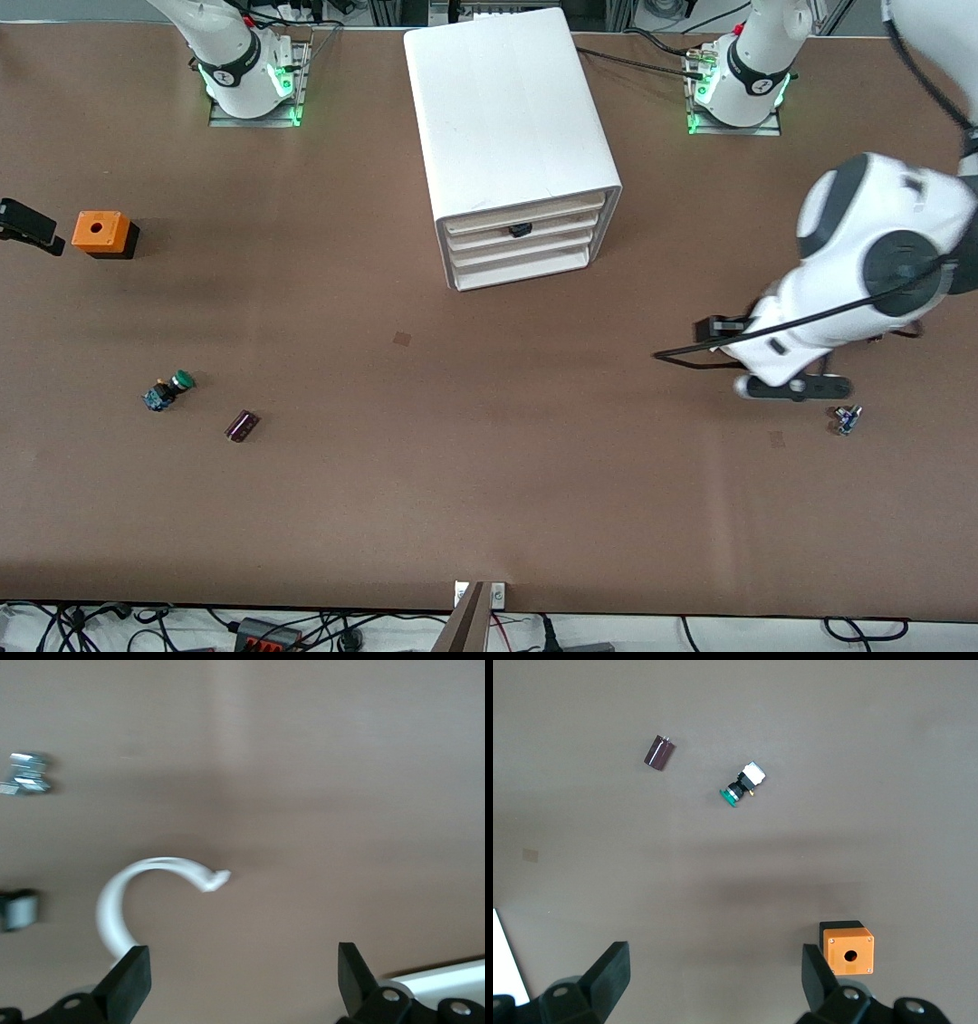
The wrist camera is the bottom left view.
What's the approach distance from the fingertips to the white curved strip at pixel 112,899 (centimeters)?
24.8 centimeters
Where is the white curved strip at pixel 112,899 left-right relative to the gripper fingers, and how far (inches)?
left: 7.5 inches
